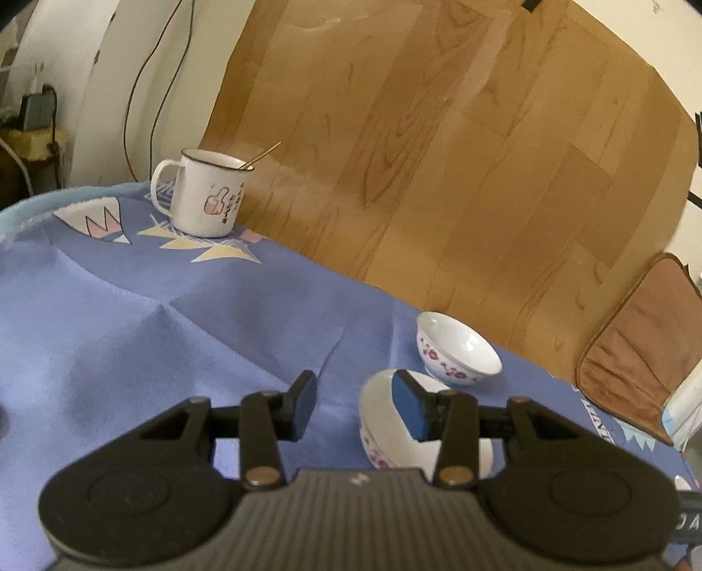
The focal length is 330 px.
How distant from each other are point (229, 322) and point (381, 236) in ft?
0.937

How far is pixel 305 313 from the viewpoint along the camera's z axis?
29.3 centimetres

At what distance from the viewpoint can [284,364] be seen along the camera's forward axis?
8.78 inches

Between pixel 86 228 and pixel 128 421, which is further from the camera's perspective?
pixel 86 228

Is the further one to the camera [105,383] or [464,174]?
[464,174]

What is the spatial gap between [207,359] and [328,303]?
160 millimetres

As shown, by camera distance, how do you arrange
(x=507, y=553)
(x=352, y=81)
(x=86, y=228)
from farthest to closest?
(x=352, y=81), (x=86, y=228), (x=507, y=553)

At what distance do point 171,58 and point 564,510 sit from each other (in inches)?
25.40

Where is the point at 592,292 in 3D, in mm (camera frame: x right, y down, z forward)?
(388, -15, 444)

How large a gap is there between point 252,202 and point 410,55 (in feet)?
0.988

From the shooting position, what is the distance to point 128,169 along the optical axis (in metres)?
0.418

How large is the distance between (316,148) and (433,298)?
267 mm

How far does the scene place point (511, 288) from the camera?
18.25 inches

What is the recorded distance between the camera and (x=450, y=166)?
40.5 cm

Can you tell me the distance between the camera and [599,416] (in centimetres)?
37.6

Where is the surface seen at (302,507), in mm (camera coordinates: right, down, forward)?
(-10, 35, 47)

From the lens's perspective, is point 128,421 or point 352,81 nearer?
point 128,421

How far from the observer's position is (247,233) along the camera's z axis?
15.54 inches

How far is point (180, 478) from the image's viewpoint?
0.170 ft

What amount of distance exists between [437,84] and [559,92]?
18.0 centimetres

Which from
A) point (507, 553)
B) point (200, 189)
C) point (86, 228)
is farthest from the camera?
point (200, 189)

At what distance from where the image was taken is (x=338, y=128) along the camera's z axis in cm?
40.3

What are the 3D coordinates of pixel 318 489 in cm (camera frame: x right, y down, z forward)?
(-0.7, 3.4, 5.3)
